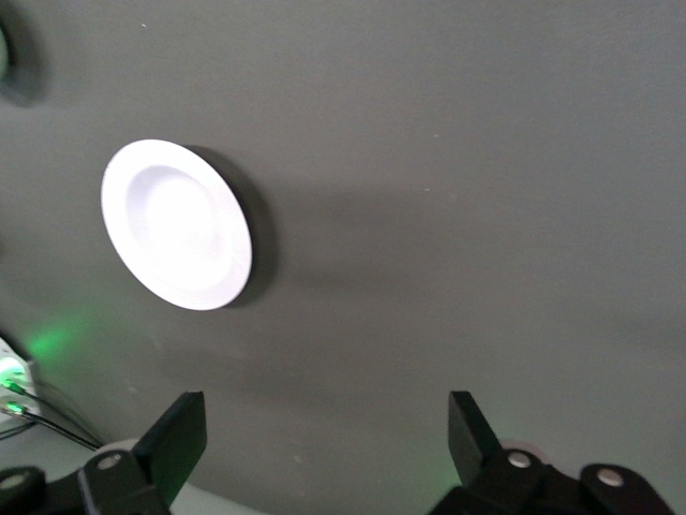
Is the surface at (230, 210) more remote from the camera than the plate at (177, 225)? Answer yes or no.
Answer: No.
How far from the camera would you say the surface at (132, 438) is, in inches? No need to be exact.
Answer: 32 inches.
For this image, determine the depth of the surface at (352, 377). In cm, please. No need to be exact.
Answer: 55 centimetres.
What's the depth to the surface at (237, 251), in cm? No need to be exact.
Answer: 49 centimetres.
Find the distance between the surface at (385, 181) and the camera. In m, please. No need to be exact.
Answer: 0.43 metres.
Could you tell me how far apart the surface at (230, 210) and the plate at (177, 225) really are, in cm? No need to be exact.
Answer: 11 centimetres.
